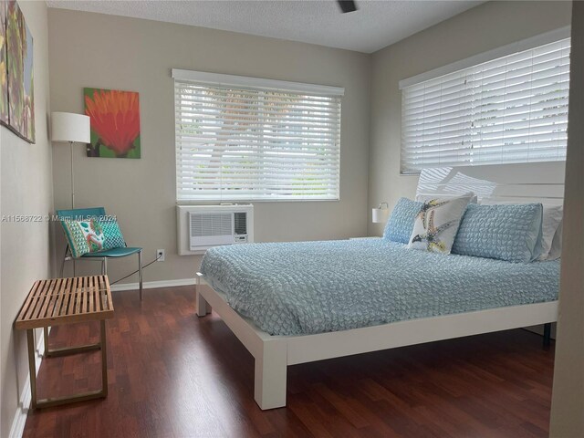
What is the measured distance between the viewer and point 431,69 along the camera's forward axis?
4293mm

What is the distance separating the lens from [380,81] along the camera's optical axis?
5078 mm

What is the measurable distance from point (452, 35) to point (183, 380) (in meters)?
3.68

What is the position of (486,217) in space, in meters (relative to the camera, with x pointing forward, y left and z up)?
(3.13, -1.37, 0.01)

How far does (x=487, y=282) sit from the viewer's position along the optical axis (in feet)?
8.39

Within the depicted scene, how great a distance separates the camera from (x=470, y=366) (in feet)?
8.48

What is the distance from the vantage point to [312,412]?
6.69 ft

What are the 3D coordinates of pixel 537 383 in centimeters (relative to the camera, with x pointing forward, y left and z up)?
(235, -130, -87)

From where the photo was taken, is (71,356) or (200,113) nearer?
(71,356)

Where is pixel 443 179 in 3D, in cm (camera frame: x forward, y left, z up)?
(409, -140, 37)

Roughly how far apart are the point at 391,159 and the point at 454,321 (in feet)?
9.01

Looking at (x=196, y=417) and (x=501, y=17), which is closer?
(x=196, y=417)

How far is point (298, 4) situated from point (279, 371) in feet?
10.2

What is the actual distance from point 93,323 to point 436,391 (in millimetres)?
2451

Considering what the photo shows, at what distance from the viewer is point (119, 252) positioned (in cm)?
376

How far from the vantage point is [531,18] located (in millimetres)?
3350

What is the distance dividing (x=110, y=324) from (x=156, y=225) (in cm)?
133

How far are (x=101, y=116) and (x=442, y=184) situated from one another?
126 inches

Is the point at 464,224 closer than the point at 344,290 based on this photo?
No

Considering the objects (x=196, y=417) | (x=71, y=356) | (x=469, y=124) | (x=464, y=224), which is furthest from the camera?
(x=469, y=124)

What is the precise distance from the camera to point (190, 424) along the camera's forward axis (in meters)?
1.93

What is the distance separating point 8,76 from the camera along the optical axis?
1928 mm

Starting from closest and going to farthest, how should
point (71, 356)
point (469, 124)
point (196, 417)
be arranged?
point (196, 417)
point (71, 356)
point (469, 124)
